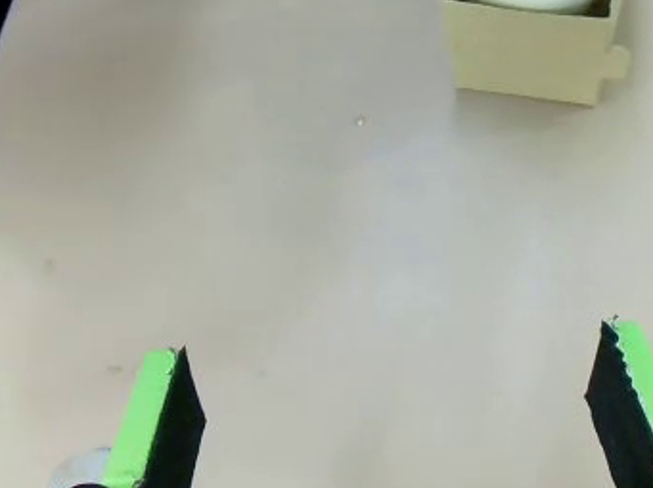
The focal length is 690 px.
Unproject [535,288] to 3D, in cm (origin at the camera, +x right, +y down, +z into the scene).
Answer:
(10.9, 2.4, 35.3)

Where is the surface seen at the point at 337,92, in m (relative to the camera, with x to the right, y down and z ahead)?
(0.007, -0.091, 0.410)

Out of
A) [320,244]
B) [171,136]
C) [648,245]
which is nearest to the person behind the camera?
[648,245]

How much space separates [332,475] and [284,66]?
24.6cm

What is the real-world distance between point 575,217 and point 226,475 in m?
0.237

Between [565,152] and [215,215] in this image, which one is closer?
[565,152]

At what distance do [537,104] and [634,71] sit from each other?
0.063 metres

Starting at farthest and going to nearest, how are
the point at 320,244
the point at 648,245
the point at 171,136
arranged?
the point at 171,136 → the point at 320,244 → the point at 648,245

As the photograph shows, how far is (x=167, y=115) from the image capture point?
0.439 m

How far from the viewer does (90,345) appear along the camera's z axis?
0.412 meters

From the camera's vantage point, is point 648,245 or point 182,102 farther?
point 182,102

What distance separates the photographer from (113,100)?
453 mm

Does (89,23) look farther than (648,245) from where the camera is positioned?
Yes

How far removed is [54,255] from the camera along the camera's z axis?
0.435m

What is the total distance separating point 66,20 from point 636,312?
1.448 ft

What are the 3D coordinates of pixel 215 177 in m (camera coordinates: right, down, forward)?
(-0.068, -0.040, 0.418)

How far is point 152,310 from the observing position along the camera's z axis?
407 mm

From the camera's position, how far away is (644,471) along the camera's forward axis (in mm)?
103

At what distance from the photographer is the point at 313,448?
36.4cm

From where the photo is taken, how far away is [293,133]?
1.350 feet

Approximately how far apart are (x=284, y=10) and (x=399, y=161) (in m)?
0.134

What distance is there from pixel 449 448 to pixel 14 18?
17.79 inches

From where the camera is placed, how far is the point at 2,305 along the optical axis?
436 mm
